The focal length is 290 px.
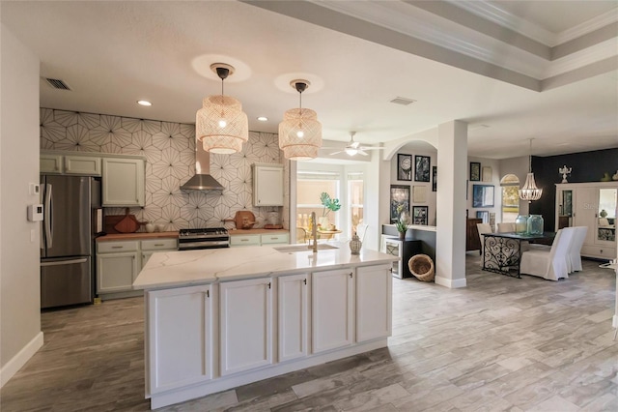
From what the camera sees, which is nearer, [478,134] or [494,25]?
[494,25]

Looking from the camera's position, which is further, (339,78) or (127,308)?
(127,308)

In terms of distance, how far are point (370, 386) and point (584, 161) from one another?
833cm

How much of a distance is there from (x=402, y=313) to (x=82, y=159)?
15.1 ft

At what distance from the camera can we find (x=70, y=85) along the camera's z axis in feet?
10.4

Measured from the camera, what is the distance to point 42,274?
3.42m

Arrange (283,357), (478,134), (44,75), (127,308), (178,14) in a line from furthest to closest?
(478,134) > (127,308) > (44,75) > (283,357) > (178,14)

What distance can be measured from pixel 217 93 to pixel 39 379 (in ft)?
9.99

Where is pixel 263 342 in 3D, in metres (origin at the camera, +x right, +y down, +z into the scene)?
(-0.35, 1.04, 2.19)

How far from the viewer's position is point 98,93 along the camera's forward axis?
11.1 feet

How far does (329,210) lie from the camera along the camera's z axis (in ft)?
23.9

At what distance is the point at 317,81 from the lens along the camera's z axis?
2.98 metres

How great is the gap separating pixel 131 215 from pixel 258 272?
10.9 feet

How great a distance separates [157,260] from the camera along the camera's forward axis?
8.04ft

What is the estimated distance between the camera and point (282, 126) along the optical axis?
2.62 metres

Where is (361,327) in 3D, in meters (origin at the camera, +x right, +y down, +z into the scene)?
(0.47, 1.07, 2.56)

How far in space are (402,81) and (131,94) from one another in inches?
121

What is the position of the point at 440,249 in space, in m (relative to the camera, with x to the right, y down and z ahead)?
(2.15, 0.70, 4.71)

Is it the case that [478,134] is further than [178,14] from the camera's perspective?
Yes

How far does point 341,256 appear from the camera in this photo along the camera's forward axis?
2.69 metres

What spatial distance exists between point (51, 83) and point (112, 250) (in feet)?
6.79

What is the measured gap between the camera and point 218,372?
81.3 inches

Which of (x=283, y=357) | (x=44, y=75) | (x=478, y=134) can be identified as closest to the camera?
(x=283, y=357)
